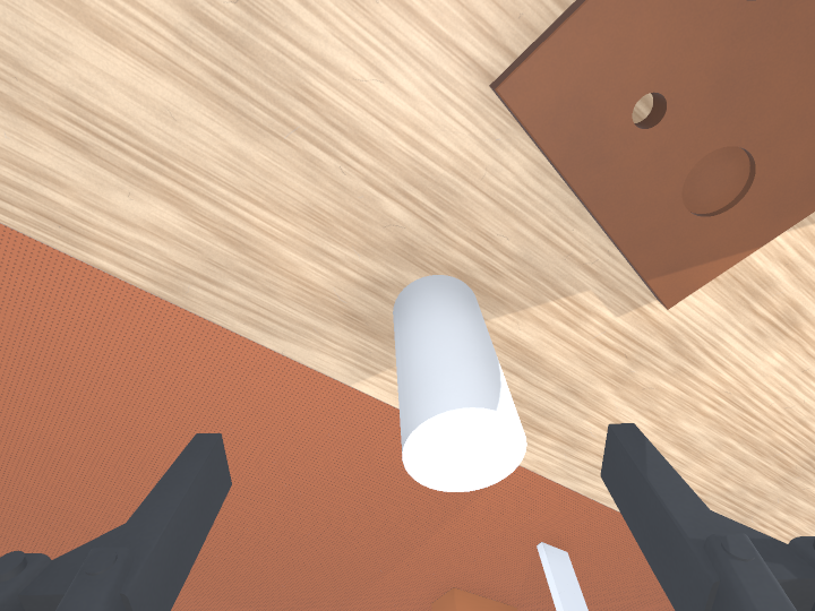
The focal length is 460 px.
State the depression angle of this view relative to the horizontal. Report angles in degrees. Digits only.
57
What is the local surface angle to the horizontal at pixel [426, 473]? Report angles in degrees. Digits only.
0
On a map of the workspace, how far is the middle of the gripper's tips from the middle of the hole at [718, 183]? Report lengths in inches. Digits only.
5.1
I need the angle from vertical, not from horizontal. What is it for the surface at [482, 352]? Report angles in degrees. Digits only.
0
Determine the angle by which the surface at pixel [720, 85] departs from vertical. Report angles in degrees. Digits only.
90
